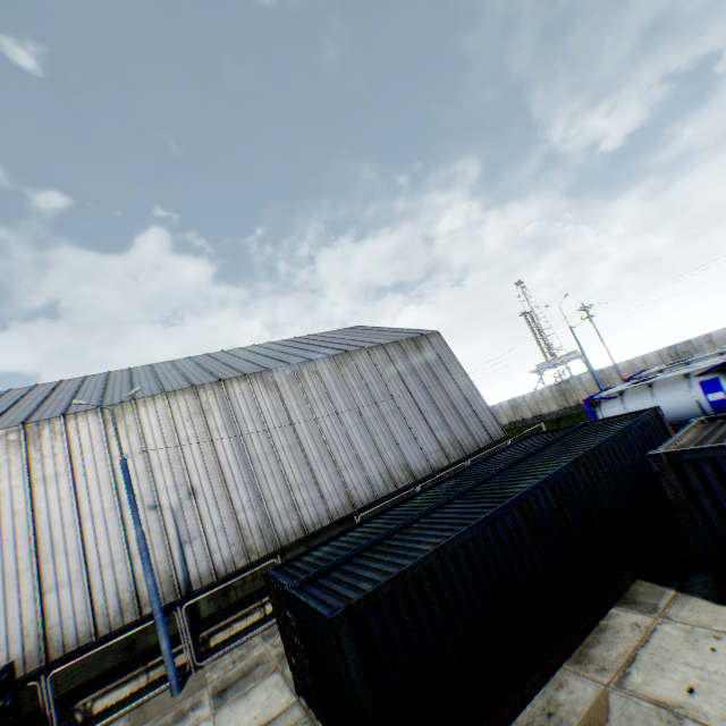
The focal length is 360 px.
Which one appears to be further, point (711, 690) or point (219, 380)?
point (219, 380)

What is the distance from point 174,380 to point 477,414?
20.4 metres

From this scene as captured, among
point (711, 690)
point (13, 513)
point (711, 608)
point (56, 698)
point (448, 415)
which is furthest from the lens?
point (448, 415)

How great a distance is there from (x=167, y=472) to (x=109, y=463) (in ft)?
8.12

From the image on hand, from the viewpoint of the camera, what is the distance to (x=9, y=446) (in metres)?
15.9

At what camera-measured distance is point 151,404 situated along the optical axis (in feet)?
62.1

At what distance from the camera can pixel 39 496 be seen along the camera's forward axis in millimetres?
15336

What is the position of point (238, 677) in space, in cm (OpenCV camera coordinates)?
(-381, 967, 1115)

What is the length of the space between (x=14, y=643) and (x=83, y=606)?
79.9 inches

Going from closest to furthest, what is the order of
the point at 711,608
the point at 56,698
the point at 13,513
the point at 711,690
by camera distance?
the point at 711,690
the point at 711,608
the point at 56,698
the point at 13,513

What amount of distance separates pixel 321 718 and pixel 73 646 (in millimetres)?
11708

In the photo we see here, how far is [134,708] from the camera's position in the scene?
11.7m

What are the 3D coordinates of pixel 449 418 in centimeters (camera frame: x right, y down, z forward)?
(606, 384, 2534)

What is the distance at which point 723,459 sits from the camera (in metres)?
6.56

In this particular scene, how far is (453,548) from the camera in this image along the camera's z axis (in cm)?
694

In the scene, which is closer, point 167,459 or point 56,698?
point 56,698

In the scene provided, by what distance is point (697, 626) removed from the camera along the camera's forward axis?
673 centimetres

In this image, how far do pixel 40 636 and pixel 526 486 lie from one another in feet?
58.1

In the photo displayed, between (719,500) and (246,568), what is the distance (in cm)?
1678

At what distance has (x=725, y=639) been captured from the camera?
20.6 ft

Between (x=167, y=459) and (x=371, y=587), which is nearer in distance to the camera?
(x=371, y=587)

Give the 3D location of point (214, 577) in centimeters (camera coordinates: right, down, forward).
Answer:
(-643, 934, 1577)

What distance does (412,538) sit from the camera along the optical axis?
8.27m
